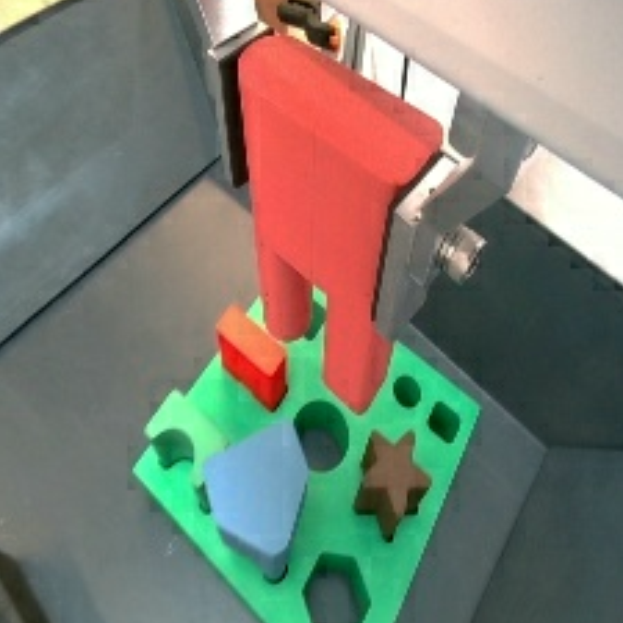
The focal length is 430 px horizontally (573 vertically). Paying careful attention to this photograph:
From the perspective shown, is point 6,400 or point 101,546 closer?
point 101,546

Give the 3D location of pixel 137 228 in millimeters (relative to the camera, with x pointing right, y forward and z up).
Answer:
(-228, 554, 81)

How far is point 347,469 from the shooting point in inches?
15.11

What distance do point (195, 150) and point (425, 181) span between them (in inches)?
21.42

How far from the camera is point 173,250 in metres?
0.542

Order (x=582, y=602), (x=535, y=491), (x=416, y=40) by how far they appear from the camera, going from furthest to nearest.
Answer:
(x=535, y=491) → (x=582, y=602) → (x=416, y=40)

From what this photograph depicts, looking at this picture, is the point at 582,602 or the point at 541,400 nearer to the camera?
the point at 582,602

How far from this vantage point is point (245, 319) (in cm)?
38.4

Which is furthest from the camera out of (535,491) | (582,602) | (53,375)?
(53,375)

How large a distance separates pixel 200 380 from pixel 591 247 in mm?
425

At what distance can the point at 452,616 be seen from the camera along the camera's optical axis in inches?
15.12

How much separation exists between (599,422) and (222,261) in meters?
0.422

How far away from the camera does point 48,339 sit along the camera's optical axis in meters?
0.478

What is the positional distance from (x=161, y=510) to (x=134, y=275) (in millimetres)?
224

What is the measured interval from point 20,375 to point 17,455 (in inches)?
2.81

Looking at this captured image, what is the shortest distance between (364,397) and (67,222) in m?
0.465

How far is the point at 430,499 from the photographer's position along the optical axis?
0.377 metres

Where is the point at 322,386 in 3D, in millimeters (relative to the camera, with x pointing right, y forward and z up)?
(10, 417, -54)

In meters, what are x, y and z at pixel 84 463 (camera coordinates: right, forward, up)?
(-0.227, 0.421, -0.114)

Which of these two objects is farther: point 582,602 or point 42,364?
point 42,364

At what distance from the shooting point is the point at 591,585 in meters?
0.342

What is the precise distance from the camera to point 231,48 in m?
0.133

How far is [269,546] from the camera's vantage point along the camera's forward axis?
258mm
